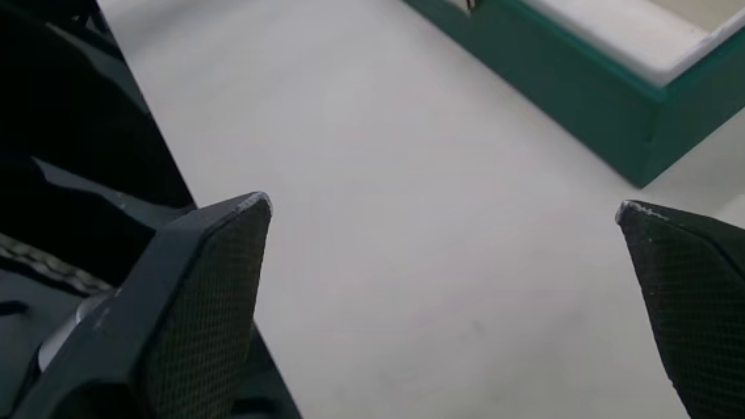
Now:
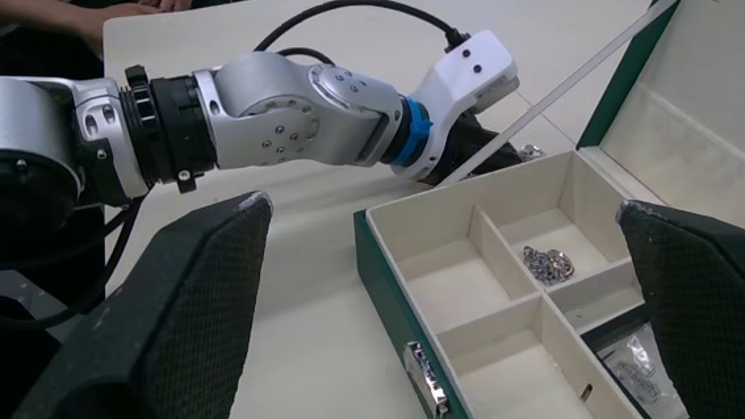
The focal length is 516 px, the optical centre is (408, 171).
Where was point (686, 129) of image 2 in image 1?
out of view
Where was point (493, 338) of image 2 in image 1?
out of view
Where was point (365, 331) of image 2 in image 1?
[386, 12]
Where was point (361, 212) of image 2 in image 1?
out of view
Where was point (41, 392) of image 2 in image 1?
on the gripper
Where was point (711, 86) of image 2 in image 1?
out of view
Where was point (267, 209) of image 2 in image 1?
on the gripper
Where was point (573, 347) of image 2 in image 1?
out of view
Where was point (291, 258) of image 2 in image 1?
out of view
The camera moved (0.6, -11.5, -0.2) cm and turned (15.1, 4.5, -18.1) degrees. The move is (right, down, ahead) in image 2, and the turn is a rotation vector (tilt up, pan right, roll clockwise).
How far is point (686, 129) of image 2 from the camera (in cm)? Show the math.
Match in image 1: out of view, so can't triangulate
Estimated depth ≈ 31.5 cm
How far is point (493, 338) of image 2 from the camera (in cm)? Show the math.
Match in image 1: out of view, so can't triangulate
Estimated depth ≈ 30.6 cm
